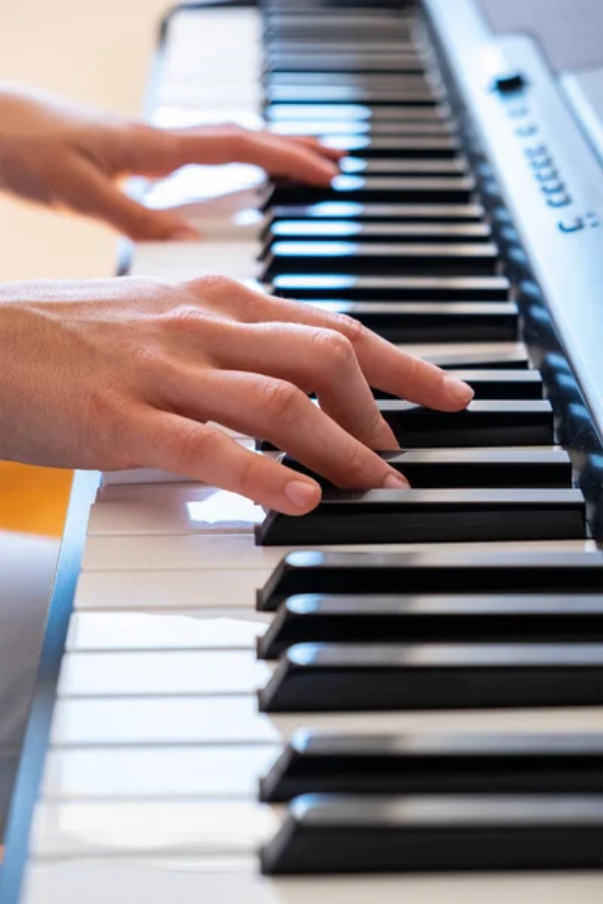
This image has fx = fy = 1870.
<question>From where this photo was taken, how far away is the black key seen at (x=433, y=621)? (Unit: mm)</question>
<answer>473 mm</answer>
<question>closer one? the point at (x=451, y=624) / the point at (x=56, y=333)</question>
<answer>The point at (x=451, y=624)</answer>
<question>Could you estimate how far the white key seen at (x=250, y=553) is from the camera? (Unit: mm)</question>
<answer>513 mm</answer>
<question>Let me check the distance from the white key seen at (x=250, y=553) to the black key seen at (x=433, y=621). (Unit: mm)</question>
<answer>64 mm</answer>
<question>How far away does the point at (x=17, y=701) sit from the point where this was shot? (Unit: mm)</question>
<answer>526 mm</answer>
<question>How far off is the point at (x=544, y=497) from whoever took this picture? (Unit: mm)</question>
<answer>518 mm</answer>
